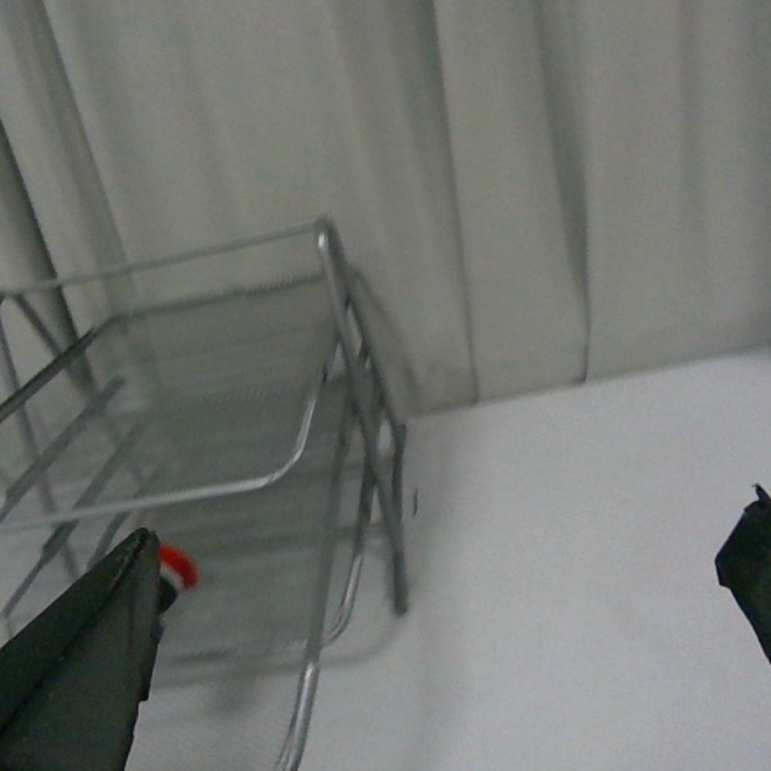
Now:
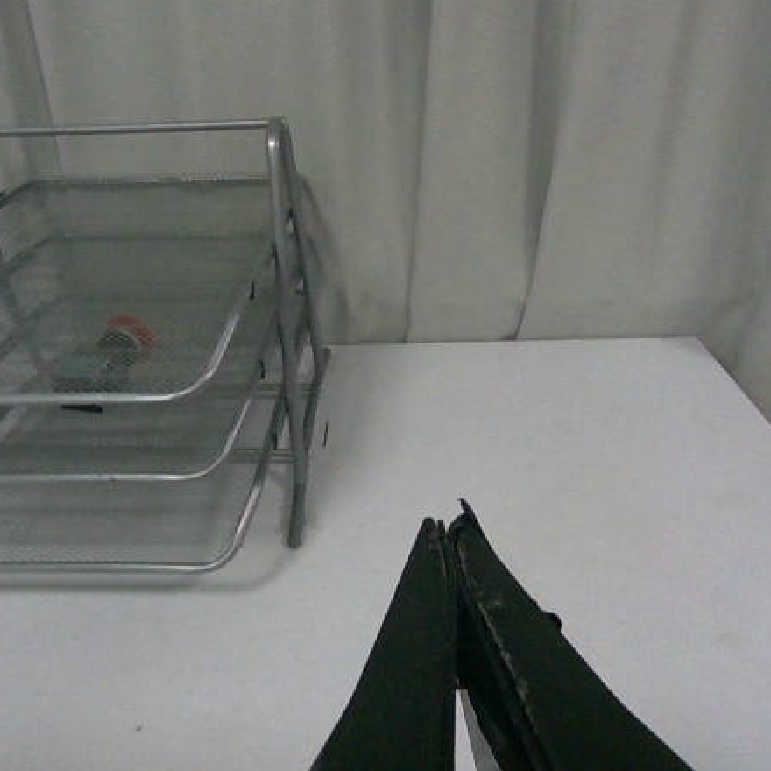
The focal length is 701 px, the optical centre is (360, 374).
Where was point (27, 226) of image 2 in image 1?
[115, 355]
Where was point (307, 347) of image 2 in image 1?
[384, 423]
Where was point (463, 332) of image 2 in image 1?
[532, 382]
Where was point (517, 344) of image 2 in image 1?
[588, 385]
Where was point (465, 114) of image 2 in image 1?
[493, 181]
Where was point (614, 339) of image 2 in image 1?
[684, 363]
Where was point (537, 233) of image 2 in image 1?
[585, 276]
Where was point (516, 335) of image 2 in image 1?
[585, 377]
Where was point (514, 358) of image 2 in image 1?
[587, 399]
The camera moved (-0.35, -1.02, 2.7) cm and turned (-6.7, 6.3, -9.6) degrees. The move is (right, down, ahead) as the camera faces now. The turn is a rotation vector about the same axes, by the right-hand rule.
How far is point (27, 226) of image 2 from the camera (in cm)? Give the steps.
Match in image 1: (115, 355)
Lens distortion: small
Without the rotation = (115, 355) rotated by (6.7, -6.3, 9.6) degrees = (35, 220)
Shift in x = 35 - 27 = 8 px, too small to triangulate
Estimated depth ~ 61.6 cm
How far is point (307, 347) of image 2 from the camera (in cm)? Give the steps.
Match in image 1: (384, 423)
Lens distortion: small
Without the rotation = (384, 423) rotated by (6.7, -6.3, 9.6) degrees = (305, 338)
Shift in y = 338 - 347 = -9 px, too small to triangulate
Estimated depth ~ 65.8 cm
